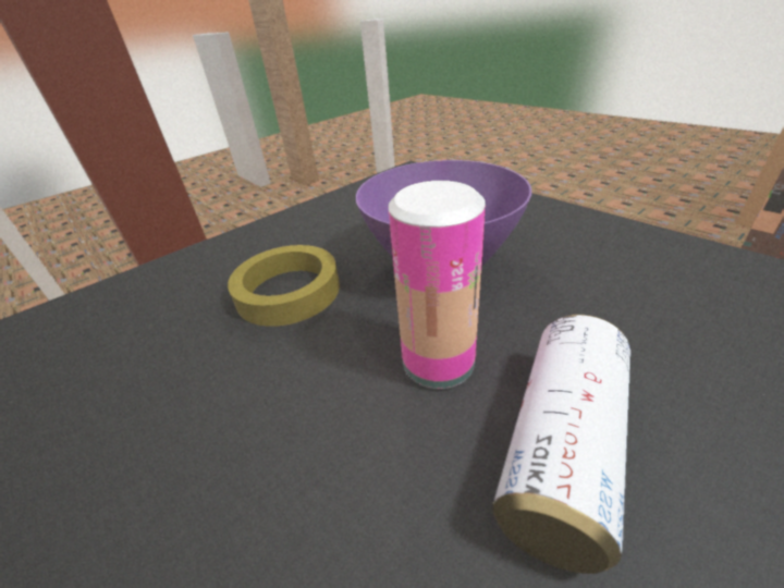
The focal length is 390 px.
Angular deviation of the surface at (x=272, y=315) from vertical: 0°
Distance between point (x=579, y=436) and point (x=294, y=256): 31.2 centimetres
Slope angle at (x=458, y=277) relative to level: 90°
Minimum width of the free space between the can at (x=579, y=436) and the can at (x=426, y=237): 3.9 centimetres
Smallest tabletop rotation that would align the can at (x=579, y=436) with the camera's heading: 31°
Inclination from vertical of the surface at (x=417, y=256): 0°
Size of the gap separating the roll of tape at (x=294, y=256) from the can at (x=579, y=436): 18.7 centimetres
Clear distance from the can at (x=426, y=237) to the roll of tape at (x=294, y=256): 9.7 centimetres
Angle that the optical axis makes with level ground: 37°
